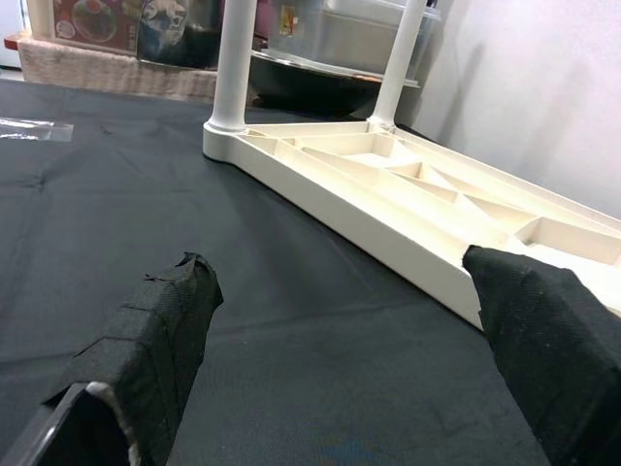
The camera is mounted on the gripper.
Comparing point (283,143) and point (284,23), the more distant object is point (284,23).
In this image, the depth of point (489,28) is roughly 687 millimetres.
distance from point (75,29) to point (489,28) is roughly 847 millimetres
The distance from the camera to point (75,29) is 844 millimetres.
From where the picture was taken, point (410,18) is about 598 millimetres away.
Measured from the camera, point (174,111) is 581 millimetres away.
